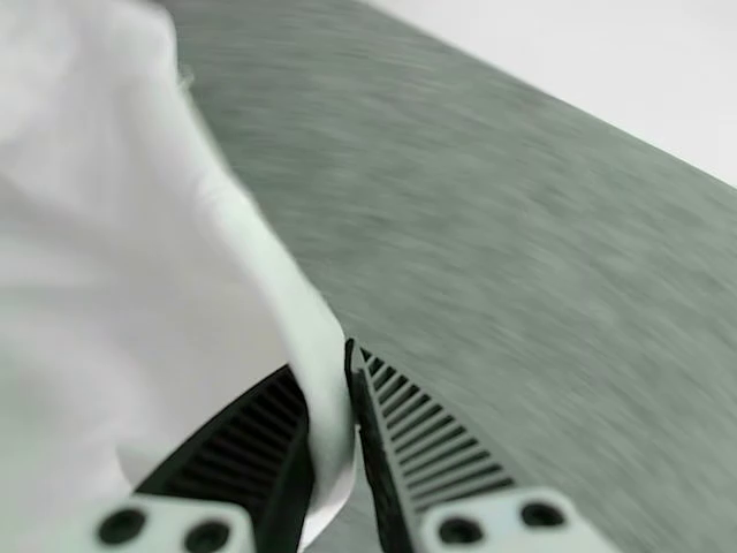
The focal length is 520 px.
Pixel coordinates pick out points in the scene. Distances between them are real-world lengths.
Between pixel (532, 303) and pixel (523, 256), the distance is 24 mm.
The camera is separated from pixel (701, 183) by 275 mm.
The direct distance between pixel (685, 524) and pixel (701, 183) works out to 170 mm.
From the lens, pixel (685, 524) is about 248 mm away.
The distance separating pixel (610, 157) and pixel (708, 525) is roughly 187 mm.
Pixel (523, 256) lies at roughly 258 mm from the camera.
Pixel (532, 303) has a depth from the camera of 254 mm.
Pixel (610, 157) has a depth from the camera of 269 mm.
